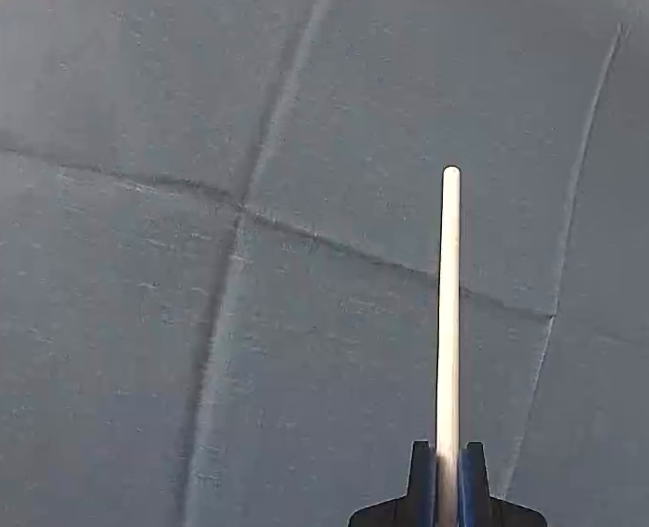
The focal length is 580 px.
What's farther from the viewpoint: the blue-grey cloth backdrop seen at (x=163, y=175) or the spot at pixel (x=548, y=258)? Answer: spot at pixel (x=548, y=258)
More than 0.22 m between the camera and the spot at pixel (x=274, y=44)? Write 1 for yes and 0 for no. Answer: 1
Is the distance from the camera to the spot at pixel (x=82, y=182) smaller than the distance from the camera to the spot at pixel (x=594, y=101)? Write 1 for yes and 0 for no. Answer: 1
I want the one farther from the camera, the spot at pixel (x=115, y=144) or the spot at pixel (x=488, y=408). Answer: spot at pixel (x=488, y=408)
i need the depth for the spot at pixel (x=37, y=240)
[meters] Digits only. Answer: 0.251
